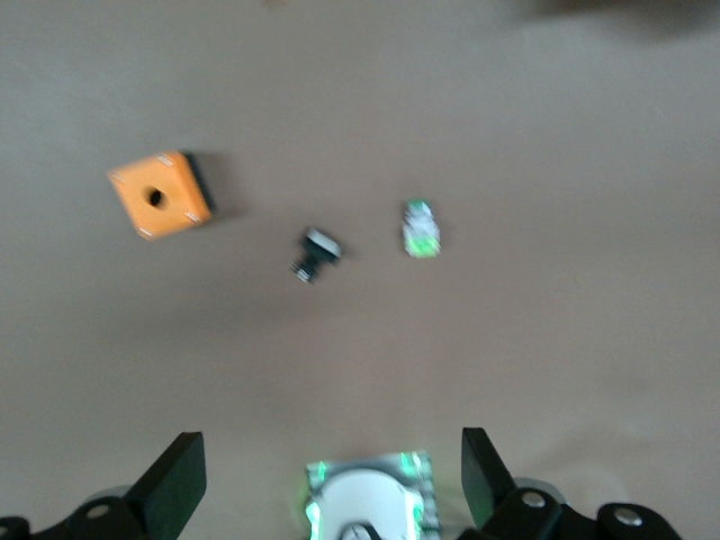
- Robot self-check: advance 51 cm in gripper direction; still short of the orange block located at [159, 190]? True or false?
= False
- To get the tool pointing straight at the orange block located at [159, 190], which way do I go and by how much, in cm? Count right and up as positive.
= [-21.6, +12.7]
